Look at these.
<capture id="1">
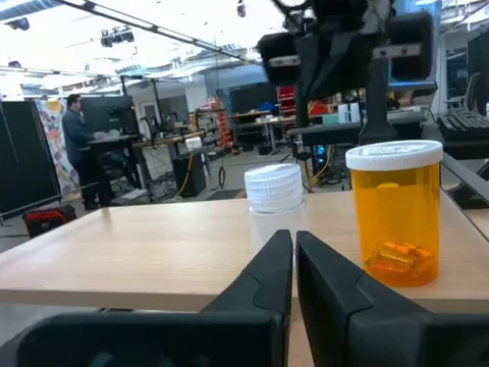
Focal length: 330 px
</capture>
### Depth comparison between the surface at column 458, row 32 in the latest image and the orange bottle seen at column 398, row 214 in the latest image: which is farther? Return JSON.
{"value": "surface at column 458, row 32 in the latest image"}

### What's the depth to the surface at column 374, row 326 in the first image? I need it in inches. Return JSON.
{"value_in": 1.9}

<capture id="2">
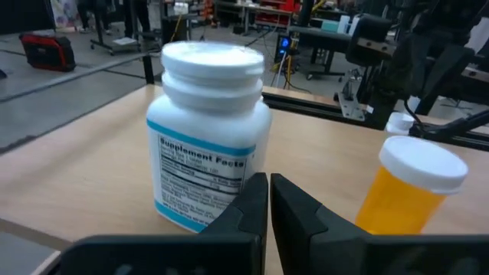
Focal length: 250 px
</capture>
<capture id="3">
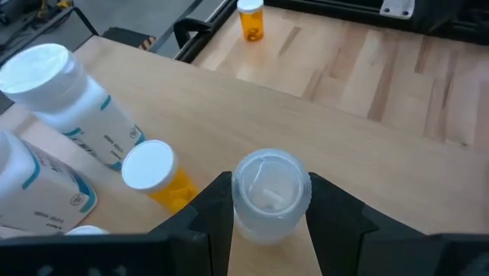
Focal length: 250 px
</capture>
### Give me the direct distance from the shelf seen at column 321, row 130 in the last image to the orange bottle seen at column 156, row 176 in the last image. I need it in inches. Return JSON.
{"value_in": 4.8}

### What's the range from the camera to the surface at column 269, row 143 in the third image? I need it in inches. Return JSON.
{"value_in": 7.3}

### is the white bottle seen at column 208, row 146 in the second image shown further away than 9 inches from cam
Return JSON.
{"value": false}

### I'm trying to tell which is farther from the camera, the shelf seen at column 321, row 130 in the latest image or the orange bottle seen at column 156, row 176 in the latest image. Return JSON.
{"value": "shelf"}

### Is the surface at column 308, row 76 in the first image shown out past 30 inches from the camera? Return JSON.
{"value": false}

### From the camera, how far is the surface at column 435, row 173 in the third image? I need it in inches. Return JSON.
{"value_in": 6.2}

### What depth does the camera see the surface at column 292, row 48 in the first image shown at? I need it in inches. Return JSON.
{"value_in": 14.9}

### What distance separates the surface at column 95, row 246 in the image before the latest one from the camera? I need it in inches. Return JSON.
{"value_in": 1.3}

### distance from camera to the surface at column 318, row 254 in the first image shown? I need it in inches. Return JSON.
{"value_in": 3.3}

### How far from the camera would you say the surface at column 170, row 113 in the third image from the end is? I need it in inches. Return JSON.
{"value_in": 185.5}

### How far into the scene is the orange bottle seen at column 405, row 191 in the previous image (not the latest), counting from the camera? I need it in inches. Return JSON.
{"value_in": 3.4}

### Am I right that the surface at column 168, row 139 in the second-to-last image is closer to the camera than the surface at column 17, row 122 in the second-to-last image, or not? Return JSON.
{"value": true}

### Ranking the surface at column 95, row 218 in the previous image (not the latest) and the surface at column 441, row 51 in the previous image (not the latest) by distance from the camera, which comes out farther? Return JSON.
{"value": "surface at column 441, row 51 in the previous image (not the latest)"}

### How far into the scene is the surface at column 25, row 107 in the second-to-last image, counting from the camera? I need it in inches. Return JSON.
{"value_in": 89.3}

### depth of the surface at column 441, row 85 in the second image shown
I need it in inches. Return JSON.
{"value_in": 11.2}

